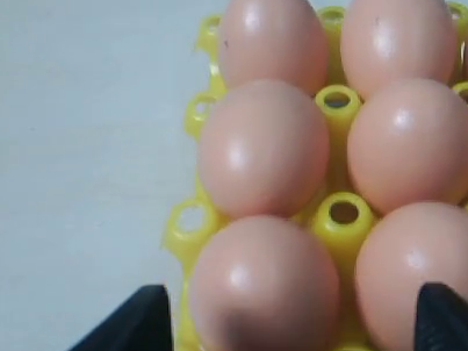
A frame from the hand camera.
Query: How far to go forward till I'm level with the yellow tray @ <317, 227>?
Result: 6 cm.
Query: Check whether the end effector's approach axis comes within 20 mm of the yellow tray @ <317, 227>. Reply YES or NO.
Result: YES.
